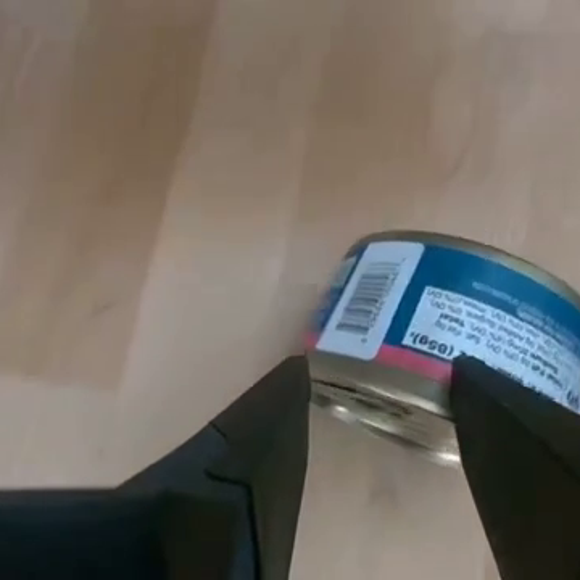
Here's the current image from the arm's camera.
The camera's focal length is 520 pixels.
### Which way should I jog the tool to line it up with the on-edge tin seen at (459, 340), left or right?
Right.

